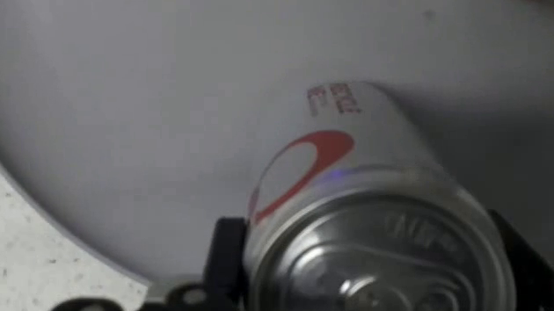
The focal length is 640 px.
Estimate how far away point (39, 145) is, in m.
0.234
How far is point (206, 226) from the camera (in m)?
0.244
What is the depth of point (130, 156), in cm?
23.8
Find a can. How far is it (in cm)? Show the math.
Pixel: (375, 255)
Edge pixels: (248, 238), (499, 238)
Size in the image = 499 - 248 = 251 px
Real size ≈ 5.4 cm
Distance = focal length × real size / size in the image = 640 × 5.4 / 251 = 13.8 cm
